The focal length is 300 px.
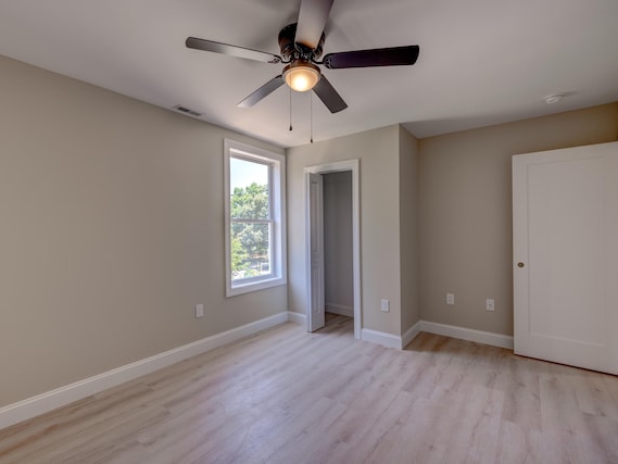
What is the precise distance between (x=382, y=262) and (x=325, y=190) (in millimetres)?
1795

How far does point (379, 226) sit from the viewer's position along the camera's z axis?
341cm

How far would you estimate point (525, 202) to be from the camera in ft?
10.1

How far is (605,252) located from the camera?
9.09 ft

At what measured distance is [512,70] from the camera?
7.31ft

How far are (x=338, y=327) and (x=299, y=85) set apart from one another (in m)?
3.19

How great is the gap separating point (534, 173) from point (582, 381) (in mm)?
1880

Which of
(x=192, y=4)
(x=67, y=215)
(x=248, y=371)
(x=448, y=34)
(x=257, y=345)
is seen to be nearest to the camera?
(x=192, y=4)

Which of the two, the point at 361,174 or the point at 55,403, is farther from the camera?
the point at 361,174

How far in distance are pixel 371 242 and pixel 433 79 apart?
68.0 inches

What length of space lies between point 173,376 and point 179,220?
1443 mm

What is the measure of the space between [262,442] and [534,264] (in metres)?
2.96

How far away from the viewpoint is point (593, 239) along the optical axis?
2.81 metres

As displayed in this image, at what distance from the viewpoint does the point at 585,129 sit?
9.76 ft

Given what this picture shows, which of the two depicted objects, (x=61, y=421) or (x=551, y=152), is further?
(x=551, y=152)

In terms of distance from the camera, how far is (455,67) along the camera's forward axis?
85.8 inches

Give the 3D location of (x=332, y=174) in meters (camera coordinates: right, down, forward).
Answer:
(0.36, -0.90, 4.72)

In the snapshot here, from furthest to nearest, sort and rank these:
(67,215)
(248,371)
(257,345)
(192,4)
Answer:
(257,345) > (248,371) > (67,215) > (192,4)

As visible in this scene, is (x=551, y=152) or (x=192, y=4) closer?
(x=192, y=4)

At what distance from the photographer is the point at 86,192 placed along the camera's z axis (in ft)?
7.43

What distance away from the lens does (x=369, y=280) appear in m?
3.49

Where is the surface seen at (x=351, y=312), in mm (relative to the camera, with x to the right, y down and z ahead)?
(633, 1227, 4598)

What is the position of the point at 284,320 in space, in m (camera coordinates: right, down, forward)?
(-0.36, 1.22, 4.13)
